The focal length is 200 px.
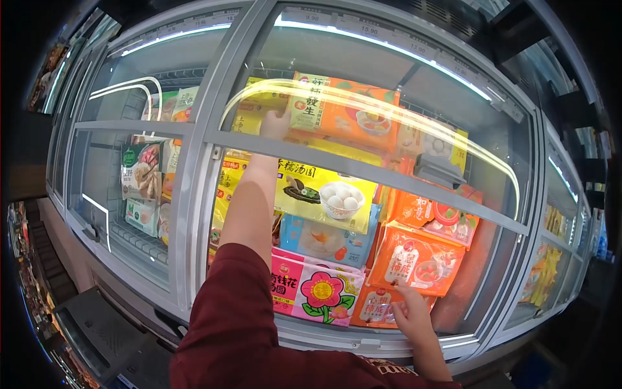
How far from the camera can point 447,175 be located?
0.784ft

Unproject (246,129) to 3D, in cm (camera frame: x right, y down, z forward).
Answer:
(-20.3, -22.1, 54.6)

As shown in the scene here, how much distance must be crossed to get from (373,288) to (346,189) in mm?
271

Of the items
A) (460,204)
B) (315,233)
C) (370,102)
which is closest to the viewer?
(460,204)

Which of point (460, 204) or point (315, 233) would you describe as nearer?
point (460, 204)

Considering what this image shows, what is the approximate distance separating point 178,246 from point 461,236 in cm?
62.0

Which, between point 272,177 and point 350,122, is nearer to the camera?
point 272,177

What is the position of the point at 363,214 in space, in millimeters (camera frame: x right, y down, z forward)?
(117, 25, 465)

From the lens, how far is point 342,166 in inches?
10.27

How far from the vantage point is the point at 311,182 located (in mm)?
477

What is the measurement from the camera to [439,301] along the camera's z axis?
1.581ft

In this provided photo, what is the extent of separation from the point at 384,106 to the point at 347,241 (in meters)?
0.358

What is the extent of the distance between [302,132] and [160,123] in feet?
1.118

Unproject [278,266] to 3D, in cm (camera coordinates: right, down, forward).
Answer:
(-9.0, 16.1, 48.8)

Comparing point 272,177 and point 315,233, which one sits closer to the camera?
point 272,177

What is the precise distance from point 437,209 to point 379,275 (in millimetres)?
219

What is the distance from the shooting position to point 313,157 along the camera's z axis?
26.1 centimetres

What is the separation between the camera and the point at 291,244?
1.688 feet

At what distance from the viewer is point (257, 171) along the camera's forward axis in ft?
0.984

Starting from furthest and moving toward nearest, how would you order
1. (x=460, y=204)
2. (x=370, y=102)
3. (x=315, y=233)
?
1. (x=315, y=233)
2. (x=370, y=102)
3. (x=460, y=204)

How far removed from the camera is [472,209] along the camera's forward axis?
9.84 inches

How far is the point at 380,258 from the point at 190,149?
463 millimetres

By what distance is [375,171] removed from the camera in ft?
0.840
